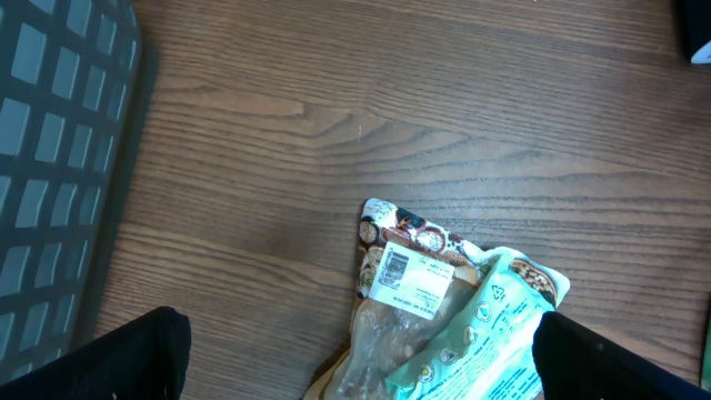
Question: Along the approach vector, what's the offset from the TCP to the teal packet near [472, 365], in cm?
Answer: 8.4 cm

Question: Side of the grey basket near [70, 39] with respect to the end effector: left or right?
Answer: left

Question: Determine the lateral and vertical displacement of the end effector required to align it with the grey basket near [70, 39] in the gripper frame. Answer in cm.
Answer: 15.2 cm left, then 6.6 cm up

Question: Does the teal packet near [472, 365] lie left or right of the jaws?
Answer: right

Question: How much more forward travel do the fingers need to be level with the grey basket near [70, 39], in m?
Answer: 0.136 m

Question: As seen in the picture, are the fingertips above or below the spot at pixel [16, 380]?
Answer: above

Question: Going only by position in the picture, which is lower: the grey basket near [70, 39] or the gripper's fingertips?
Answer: the gripper's fingertips

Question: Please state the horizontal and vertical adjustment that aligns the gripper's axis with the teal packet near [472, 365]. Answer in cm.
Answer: 7.2 cm right, then 11.6 cm down

